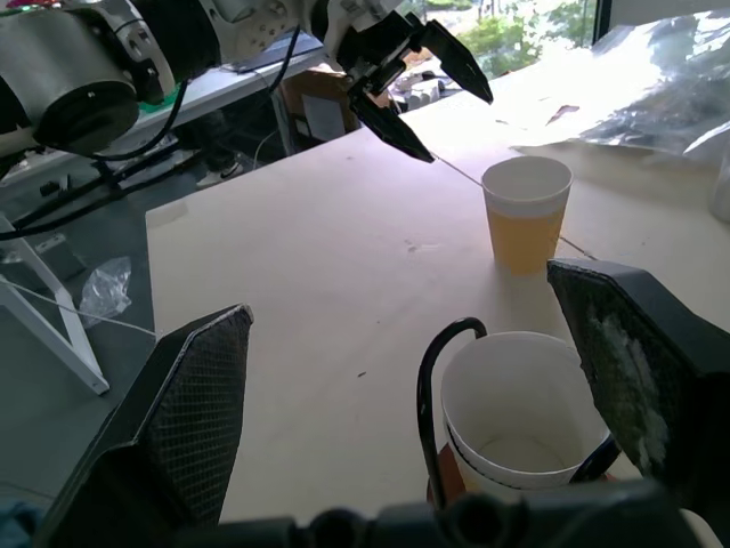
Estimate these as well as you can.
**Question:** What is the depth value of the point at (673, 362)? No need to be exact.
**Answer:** 60 mm

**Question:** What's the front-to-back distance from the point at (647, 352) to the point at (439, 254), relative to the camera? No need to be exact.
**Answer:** 397 mm

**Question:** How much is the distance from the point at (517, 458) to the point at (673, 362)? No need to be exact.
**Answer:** 233 mm

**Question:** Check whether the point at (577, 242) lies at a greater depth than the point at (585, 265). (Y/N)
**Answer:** Y

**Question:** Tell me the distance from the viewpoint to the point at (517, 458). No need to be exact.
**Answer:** 265 mm

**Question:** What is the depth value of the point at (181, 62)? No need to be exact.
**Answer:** 285 mm

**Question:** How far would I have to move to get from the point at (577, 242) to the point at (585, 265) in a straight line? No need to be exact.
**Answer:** 390 mm

